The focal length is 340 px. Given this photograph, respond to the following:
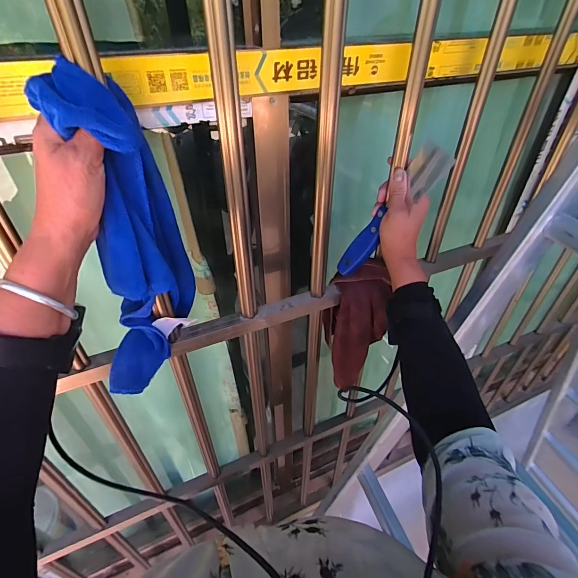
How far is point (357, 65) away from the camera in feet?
1.392

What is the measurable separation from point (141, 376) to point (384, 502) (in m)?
0.530

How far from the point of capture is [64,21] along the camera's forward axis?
0.256m

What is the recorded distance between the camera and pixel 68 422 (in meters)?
0.726

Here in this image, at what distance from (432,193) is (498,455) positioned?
0.386 m

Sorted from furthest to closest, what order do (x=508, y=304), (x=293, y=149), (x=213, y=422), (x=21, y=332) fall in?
(x=213, y=422) > (x=508, y=304) > (x=293, y=149) > (x=21, y=332)

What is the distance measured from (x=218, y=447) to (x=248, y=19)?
1.095 m

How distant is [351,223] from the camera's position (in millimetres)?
749

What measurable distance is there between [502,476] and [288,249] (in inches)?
15.24

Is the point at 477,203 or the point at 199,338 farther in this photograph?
the point at 477,203

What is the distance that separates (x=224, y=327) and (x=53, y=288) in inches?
9.57

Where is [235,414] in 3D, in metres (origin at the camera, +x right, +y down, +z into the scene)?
(-0.151, 0.359, 0.984)

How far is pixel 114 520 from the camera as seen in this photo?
2.272ft

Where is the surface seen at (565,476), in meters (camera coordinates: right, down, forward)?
(0.874, 0.593, 1.090)

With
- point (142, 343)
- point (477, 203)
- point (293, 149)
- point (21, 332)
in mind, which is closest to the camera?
point (21, 332)

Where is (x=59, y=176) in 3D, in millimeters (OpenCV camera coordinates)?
(-177, -87, 266)

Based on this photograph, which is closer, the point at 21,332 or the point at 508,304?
the point at 21,332

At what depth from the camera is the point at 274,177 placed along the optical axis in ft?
1.559

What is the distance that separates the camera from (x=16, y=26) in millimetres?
382

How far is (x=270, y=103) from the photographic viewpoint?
0.417 metres

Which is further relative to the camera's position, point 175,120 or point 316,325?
point 316,325

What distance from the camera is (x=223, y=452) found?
3.645 feet

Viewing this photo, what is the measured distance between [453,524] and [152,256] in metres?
0.377
